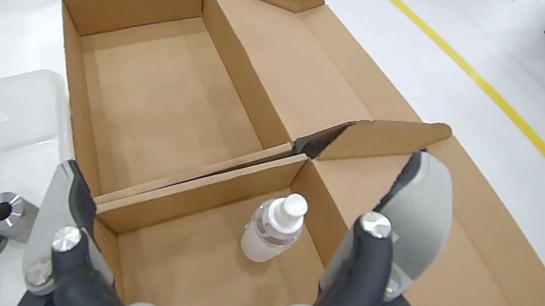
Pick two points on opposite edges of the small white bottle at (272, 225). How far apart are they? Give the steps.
True span ≈ 4.0 cm
Endpoints: (253, 213), (296, 241)
Span in the image = √((296 - 253)² + (241 - 213)²) = 51 px
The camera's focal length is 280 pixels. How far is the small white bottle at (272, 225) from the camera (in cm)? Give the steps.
Depth = focal length × true span / span in the image = 280 × 4.0 / 51 = 22.0 cm
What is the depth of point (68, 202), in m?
0.096
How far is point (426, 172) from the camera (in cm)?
8.7
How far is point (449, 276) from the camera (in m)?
0.277
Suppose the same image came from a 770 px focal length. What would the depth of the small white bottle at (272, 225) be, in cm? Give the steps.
Depth = focal length × true span / span in the image = 770 × 4.0 / 51 = 60.4 cm
